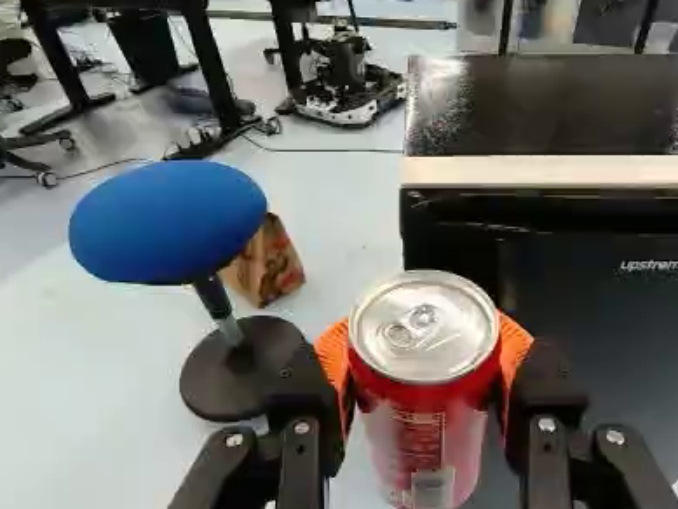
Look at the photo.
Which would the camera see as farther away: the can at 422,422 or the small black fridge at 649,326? small black fridge
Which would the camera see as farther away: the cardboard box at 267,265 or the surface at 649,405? cardboard box at 267,265
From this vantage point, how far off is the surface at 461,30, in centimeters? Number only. 309.7
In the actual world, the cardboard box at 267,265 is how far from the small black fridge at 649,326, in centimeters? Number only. 105.4
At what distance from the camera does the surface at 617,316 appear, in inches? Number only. 15.0
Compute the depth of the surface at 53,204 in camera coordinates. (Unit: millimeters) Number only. 2081
